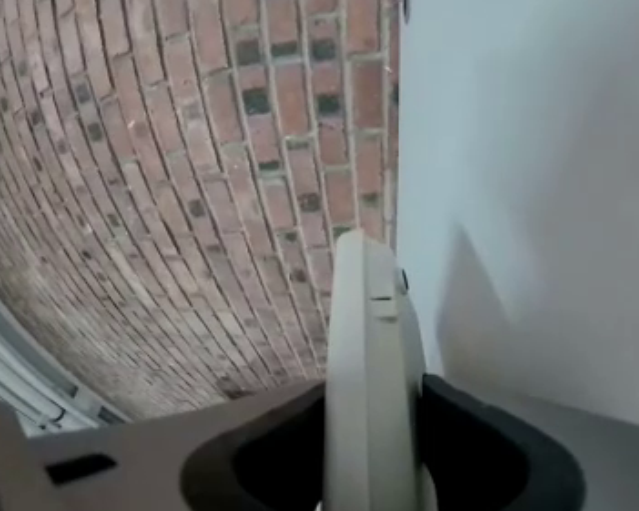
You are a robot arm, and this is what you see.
Q1. Tell me how far into the scene the spot at pixel (596, 102) sits, measured from the camera. I need it in centimetres.
A1. approx. 4.8 cm

Q2. camera distance: the spot at pixel (401, 31) less than the spot at pixel (512, 257)?
A2. no

Q3. How far away from the viewer does the spot at pixel (179, 31) sit? I need it in centimetres.
A3. approx. 34.7 cm

Q4. If I'm looking through this camera, how far away is the spot at pixel (294, 40)? I need it in centimetres.
A4. approx. 34.6 cm

